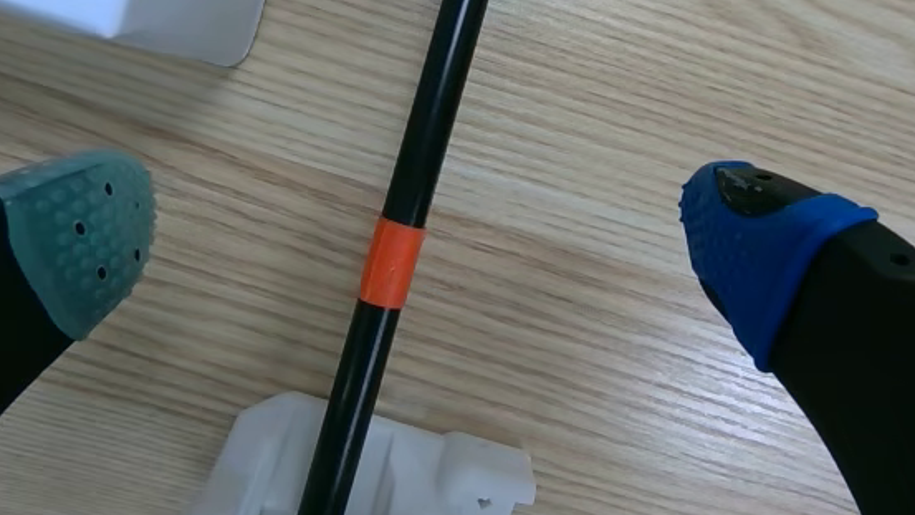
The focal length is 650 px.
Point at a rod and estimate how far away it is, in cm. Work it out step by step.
Location: (402, 224)
Edge pixels: (398, 159), (439, 171)
Size in pixels = sqrt((439 - 398)^2 + (171 - 159)^2) = 43 px
Physical size ≈ 1.1 cm
Depth = focal length * physical size / size in pixels = 650 * 1.1 / 43 = 16.6 cm
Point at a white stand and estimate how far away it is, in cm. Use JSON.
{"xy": [435, 497], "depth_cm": 17.1}
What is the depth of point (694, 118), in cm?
19.2
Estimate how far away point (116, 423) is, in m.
0.186
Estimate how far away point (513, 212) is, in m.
0.190
